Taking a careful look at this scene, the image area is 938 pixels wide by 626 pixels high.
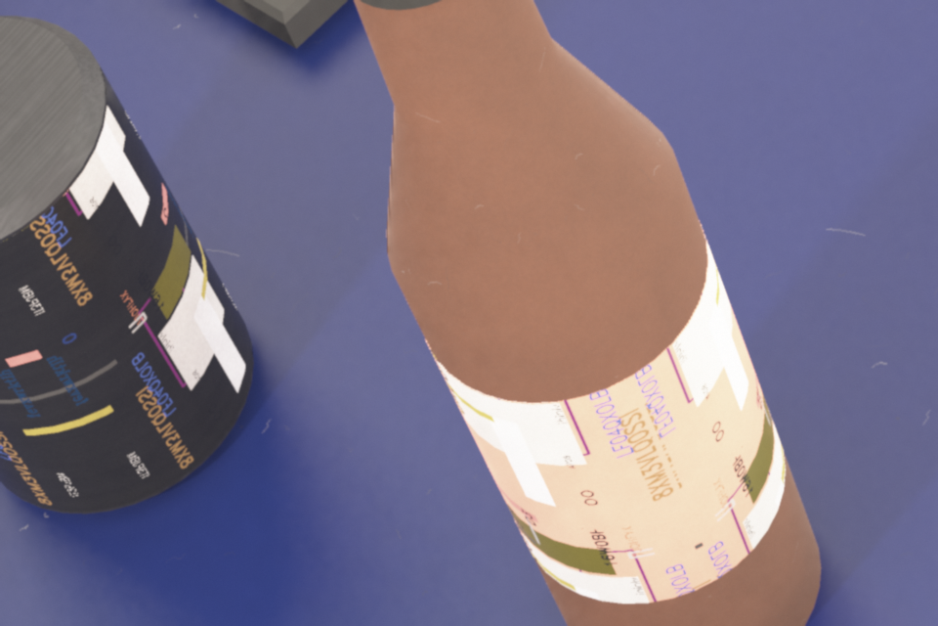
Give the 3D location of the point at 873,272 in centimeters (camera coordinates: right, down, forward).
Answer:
(9.8, -1.0, 76.3)

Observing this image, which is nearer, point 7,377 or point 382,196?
point 7,377

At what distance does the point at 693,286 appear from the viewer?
0.620 meters

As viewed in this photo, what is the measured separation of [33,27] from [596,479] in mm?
188

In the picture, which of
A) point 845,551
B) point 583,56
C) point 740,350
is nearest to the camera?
point 740,350

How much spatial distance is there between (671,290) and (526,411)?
0.126 feet

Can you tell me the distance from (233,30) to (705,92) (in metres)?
0.143

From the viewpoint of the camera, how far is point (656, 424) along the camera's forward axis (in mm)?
631

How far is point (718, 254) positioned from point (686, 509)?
13.9cm

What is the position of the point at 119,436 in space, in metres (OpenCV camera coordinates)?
(-0.084, 0.030, 0.760)

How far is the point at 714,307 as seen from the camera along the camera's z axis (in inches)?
24.90

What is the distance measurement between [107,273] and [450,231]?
156 mm

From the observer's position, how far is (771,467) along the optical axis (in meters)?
0.674

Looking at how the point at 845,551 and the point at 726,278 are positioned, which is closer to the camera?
the point at 845,551

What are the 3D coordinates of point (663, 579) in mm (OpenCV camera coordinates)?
(41, 56, 669)

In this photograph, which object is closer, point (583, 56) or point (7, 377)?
point (7, 377)

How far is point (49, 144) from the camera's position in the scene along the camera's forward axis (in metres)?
0.710

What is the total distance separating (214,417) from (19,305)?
0.076m

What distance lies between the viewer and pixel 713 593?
0.677 metres

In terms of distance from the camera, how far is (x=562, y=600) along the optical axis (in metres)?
0.695

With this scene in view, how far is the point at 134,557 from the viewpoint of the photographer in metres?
0.775

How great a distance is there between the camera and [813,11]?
2.688ft

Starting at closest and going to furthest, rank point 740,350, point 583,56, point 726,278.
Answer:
point 740,350, point 726,278, point 583,56
